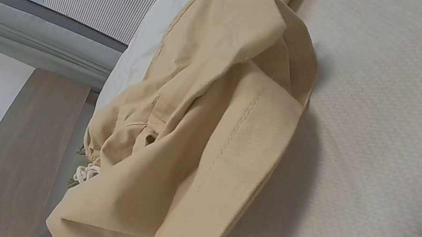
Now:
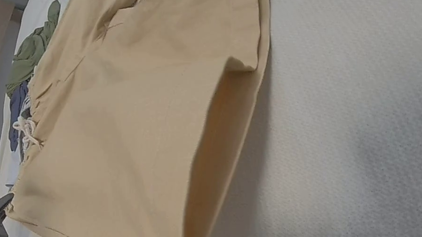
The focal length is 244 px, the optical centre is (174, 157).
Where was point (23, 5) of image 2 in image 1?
[99, 88]
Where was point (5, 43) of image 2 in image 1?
[78, 125]
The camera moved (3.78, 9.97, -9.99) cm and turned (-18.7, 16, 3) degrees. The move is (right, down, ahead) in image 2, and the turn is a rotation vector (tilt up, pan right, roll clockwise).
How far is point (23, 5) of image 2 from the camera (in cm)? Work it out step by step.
In image 1: (99, 88)
Lens distortion: too large to triangulate
Estimated depth ≈ 124.3 cm
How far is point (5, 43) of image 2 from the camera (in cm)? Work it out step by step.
In image 1: (78, 125)
Lens distortion: too large to triangulate
Estimated depth ≈ 112.6 cm
